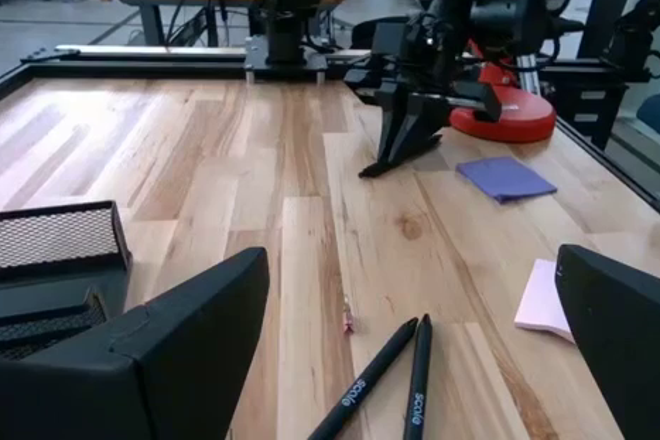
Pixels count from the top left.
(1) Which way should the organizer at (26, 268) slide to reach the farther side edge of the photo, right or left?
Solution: Right
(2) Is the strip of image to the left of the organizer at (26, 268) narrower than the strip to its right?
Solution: Yes
